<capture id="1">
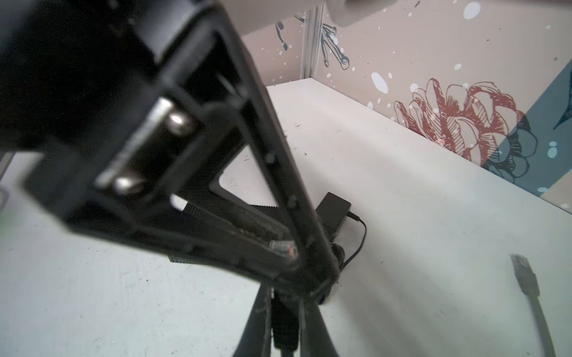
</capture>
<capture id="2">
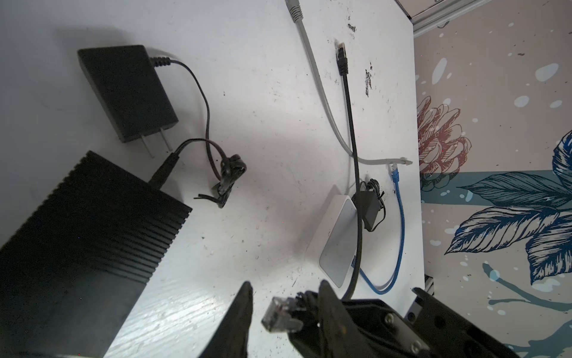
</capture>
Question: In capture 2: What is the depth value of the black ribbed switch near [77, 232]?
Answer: Around 4.2 inches.

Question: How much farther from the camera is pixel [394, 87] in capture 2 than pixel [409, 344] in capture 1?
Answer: 11.3 inches.

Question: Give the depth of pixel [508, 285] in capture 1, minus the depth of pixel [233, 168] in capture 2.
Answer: 3.3 inches.

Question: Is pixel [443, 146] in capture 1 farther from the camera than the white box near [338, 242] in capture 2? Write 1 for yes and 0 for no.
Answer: 1

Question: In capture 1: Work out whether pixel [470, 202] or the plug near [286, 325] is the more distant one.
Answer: Pixel [470, 202].

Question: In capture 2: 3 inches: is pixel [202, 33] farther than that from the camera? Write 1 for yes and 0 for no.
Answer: 1

